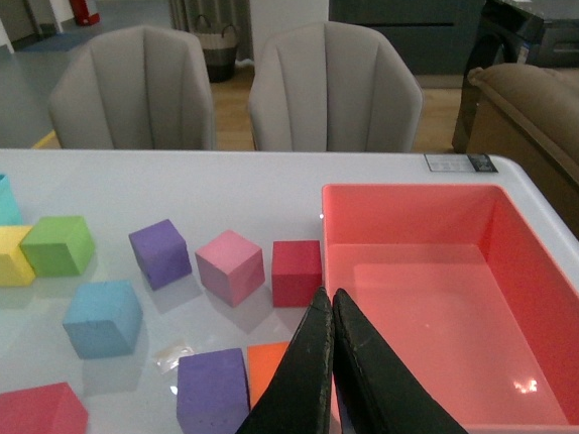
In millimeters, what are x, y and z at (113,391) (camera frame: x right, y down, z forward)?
(-187, 185, 430)

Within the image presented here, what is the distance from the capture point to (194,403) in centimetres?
35.0

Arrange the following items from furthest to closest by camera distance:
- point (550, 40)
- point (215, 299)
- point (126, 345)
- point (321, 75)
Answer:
1. point (550, 40)
2. point (321, 75)
3. point (215, 299)
4. point (126, 345)

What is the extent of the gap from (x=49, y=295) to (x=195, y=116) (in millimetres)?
655

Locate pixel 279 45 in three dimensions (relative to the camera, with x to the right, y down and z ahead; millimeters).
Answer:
(-25, -445, 1036)

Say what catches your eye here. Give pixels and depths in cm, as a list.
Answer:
- blue block (102, 319): 42.4 cm

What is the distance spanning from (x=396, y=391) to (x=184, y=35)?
1149 mm

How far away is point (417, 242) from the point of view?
1.933 ft

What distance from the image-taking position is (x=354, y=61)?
1.059 metres

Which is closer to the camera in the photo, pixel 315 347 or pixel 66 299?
pixel 315 347

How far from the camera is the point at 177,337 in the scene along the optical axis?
48.3cm

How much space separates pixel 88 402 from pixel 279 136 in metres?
0.782

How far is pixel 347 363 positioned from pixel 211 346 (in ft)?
1.389

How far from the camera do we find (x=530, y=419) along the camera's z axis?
1.267 feet

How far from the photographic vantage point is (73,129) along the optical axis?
1119 millimetres

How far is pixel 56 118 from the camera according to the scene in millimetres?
1098

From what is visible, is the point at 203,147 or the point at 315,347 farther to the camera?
the point at 203,147

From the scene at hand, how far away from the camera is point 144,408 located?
41.3cm
